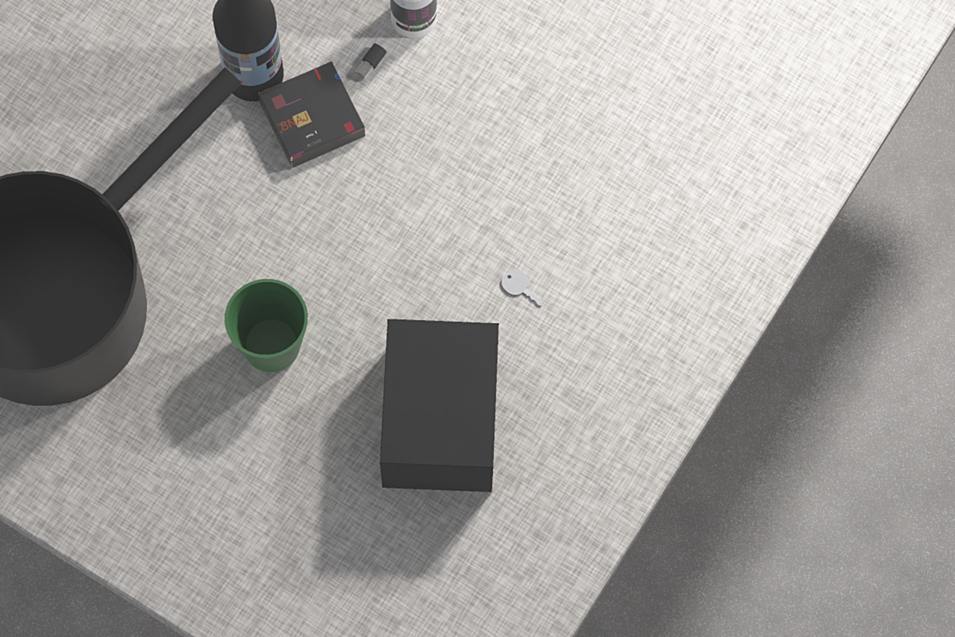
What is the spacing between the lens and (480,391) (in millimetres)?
2519

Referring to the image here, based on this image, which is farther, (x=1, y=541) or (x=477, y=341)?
(x=1, y=541)

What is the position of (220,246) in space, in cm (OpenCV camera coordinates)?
(-25.1, -7.0, 265.6)

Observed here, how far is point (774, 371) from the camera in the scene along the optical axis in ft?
11.21

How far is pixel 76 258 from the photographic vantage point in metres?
2.65

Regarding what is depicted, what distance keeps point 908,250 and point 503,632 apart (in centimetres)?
113.5

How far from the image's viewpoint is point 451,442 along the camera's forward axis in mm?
2503

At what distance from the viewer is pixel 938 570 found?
3.34 metres

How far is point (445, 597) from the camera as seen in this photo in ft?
8.36

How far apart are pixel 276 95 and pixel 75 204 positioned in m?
0.23

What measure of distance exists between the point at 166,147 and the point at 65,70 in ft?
0.72

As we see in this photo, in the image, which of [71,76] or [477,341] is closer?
[477,341]

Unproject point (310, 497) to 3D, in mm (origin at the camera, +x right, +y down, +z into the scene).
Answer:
(-158, 170, 2576)

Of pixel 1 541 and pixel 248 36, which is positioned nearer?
pixel 248 36

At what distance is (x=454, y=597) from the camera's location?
254.7 cm

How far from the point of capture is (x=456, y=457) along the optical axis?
2.50 meters

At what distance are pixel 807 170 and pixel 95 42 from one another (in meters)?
0.72
